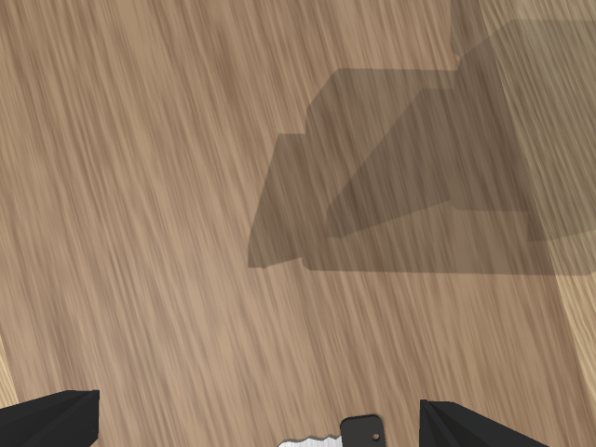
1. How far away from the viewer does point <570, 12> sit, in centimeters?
roughly 25.2 cm
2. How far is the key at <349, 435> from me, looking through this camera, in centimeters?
roughly 24.5 cm
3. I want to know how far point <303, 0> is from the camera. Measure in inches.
roughly 9.9 in
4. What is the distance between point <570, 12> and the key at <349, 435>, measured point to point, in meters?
roughly 0.252 m
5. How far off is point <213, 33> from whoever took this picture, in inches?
roughly 9.8 in
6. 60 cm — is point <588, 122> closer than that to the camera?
yep
